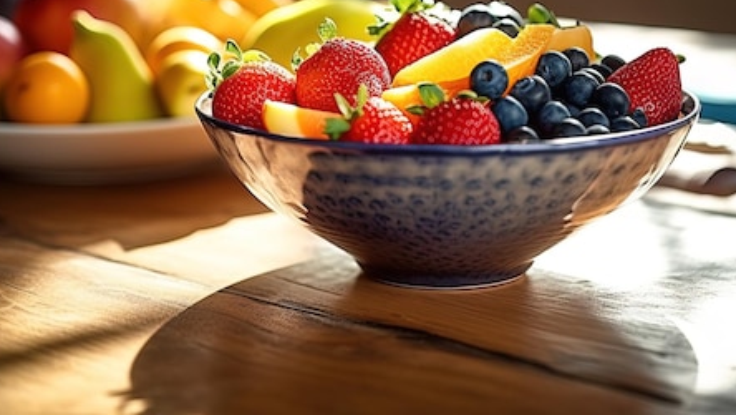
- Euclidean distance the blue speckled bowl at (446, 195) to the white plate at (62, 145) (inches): 11.9
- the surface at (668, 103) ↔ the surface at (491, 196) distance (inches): 4.5
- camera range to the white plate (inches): 45.2
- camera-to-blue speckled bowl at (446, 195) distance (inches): 36.2
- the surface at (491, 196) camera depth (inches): 36.3
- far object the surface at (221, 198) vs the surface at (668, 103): surface at (221, 198)
